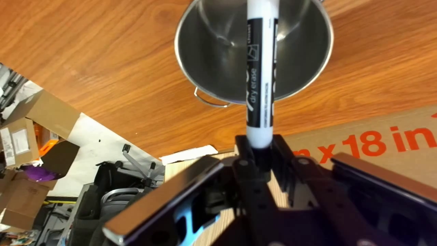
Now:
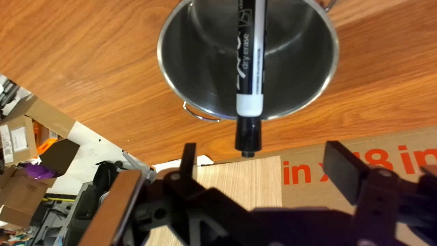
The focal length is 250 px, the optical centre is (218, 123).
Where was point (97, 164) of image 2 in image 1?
[97, 165]
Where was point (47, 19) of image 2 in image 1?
[64, 18]
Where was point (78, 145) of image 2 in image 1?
[77, 147]
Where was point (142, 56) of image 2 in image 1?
[152, 50]
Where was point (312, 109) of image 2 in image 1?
[310, 95]
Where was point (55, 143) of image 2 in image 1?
[56, 144]
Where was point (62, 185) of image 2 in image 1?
[63, 187]
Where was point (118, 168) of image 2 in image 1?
[118, 168]
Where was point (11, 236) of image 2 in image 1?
[13, 240]
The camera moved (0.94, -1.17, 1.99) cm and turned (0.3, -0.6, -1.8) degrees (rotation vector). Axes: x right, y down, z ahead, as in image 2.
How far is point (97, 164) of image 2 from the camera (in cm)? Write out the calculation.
In image 1: (97, 165)
Lens distortion: small
With the camera's turn undone = (97, 165) rotated by (-0.3, 0.6, 1.8) degrees = (99, 162)
Parallax in x = 99 − 97 = 2 px, too small to triangulate
Depth by eye ≈ 222.8 cm
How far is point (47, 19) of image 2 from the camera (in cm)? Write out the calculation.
In image 1: (64, 18)
Lens distortion: small
With the camera's turn undone = (64, 18) rotated by (-0.3, 0.6, 1.8) degrees = (71, 15)
Parallax in x = 71 − 47 = 24 px
Pixels from centre = 71 − 218 = -147 px
Depth = (focal length × move right − pixels from centre × move ahead) ÷ parallax = (250 × 0.94 − (-147) × 1.99) ÷ 24 = (235 − (-292.53)) ÷ 24 = 527.53 ÷ 24 = 22.0 cm
